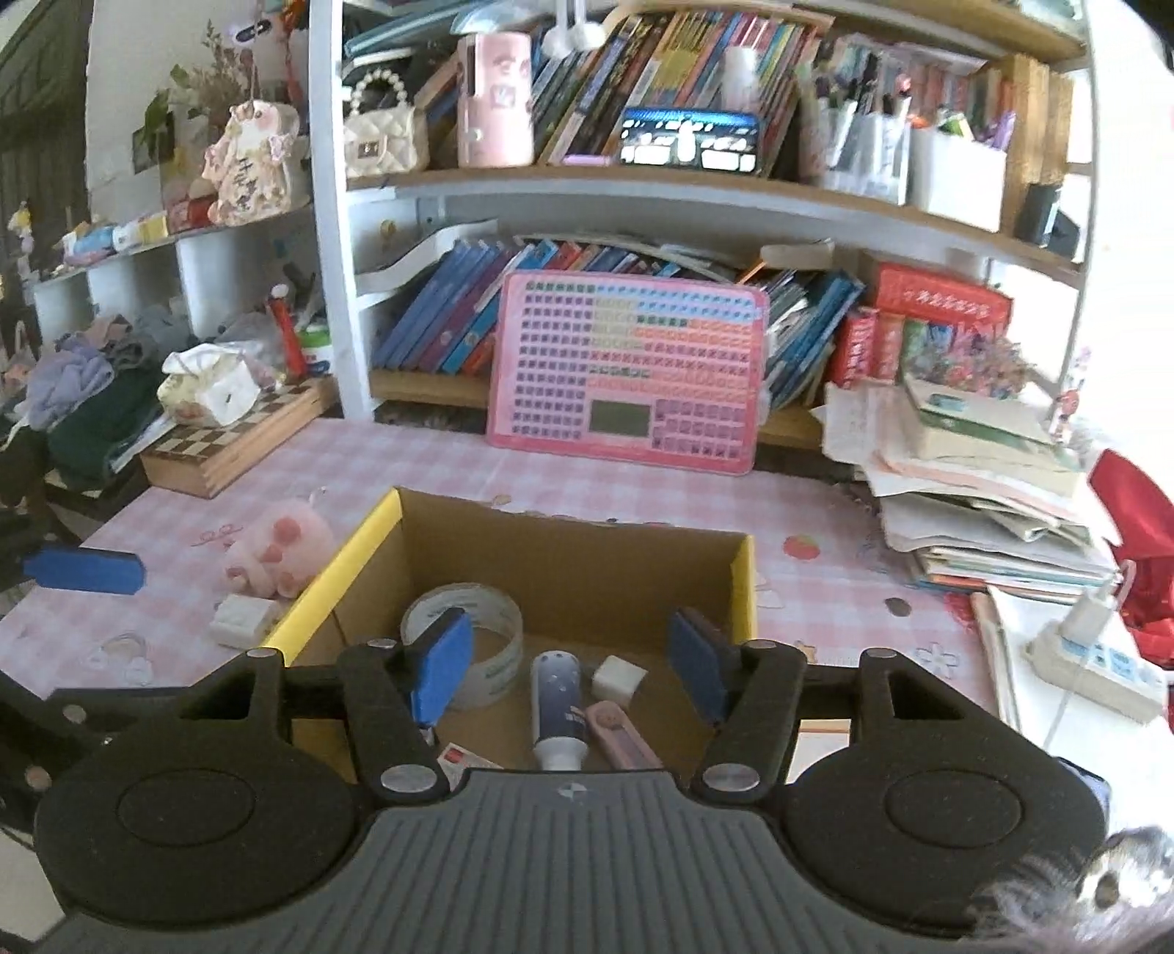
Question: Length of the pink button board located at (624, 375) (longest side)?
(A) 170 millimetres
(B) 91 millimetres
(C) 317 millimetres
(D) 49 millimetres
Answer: (C)

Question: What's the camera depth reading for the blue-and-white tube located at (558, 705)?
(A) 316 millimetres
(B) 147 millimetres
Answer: (A)

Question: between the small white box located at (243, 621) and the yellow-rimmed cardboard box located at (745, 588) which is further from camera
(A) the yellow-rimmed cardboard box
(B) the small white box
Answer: (B)

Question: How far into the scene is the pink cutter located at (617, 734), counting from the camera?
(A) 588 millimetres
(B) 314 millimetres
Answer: (B)

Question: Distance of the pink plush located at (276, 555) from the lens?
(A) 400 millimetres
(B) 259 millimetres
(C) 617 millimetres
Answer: (A)

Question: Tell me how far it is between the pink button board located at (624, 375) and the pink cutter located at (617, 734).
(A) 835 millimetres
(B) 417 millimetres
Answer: (B)

